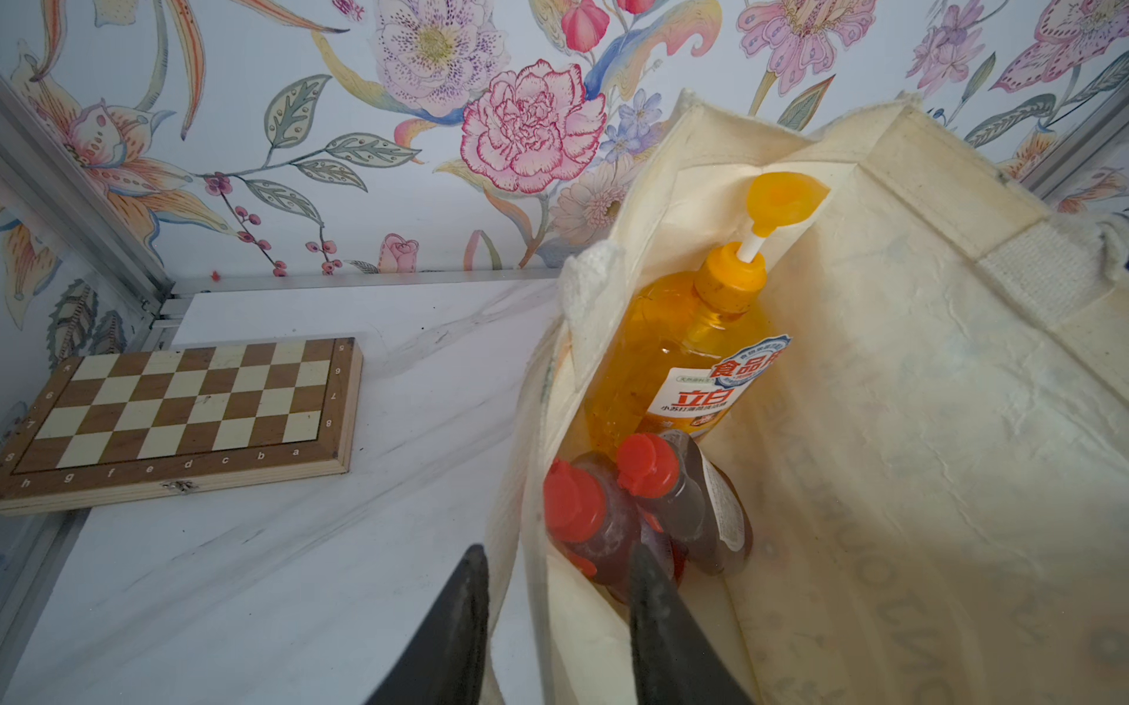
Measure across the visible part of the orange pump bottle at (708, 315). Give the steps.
True size ~ 8.0 cm
Opposite edges: (666, 276), (766, 369)
Size in pixels = sqrt((766 - 666)**2 + (369 - 276)**2) = 137 px
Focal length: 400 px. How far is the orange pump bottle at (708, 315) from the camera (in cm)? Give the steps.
Depth = focal length * true size / size in pixels = 400 * 8.0 / 137 = 23.4 cm
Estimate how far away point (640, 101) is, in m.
0.421
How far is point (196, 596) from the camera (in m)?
0.288
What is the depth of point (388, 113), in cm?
38.4
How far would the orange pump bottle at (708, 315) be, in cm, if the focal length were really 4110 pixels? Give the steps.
Depth = focal length * true size / size in pixels = 4110 * 8.0 / 137 = 240.0 cm
